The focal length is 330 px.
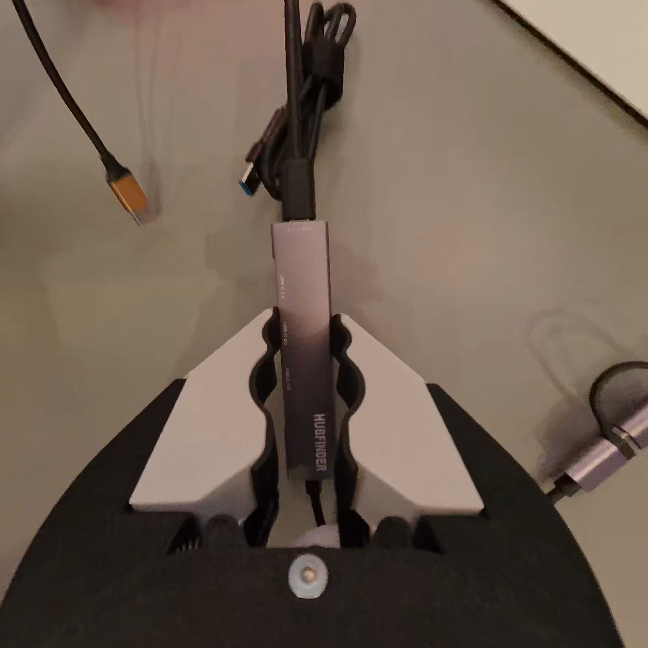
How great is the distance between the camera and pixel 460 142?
182mm

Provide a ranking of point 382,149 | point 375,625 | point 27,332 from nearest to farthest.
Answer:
1. point 375,625
2. point 382,149
3. point 27,332

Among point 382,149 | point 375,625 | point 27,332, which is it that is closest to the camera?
point 375,625

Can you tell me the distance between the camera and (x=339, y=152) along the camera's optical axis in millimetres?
200

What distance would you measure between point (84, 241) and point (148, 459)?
0.237 meters

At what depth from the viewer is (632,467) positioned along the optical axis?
0.426 feet

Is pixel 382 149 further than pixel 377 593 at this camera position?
Yes

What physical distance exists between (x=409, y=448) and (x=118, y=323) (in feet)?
0.692

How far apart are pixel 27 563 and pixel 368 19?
0.286 metres

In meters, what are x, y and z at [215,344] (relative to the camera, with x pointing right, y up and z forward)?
(-0.065, -0.013, 0.190)

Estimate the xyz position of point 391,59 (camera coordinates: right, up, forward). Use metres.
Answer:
(0.037, 0.149, 0.205)

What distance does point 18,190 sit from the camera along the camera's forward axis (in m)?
0.272

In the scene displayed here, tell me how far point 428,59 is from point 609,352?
177 mm

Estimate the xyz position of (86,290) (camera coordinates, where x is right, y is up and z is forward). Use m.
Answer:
(-0.167, 0.022, 0.227)

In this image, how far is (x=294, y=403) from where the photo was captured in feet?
0.460

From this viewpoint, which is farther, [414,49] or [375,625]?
[414,49]

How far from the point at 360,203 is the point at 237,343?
0.386 feet

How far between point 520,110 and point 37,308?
0.328m

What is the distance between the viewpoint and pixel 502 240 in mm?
164

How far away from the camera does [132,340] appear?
0.206m

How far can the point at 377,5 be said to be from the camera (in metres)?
0.217

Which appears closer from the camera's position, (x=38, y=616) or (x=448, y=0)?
(x=38, y=616)

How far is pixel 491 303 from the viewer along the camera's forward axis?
6.23 inches
